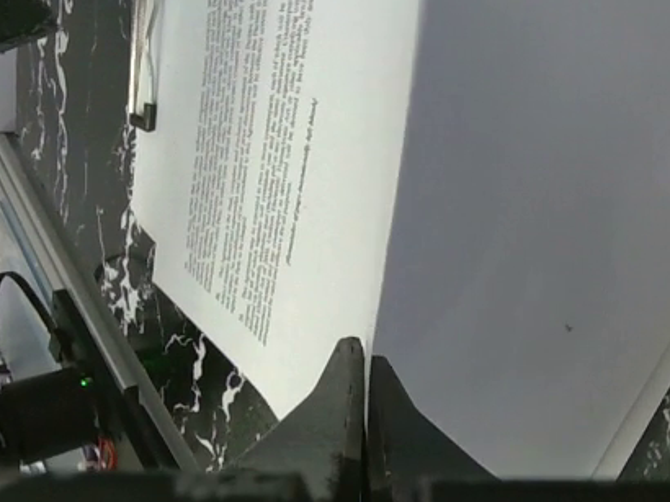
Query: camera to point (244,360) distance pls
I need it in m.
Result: 0.306 m
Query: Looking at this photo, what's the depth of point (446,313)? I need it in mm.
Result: 180 mm
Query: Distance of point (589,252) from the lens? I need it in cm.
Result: 15.5 cm
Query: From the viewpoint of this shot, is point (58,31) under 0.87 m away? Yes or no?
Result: yes
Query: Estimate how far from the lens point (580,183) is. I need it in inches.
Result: 6.1 in
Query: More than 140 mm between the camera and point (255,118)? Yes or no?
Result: yes
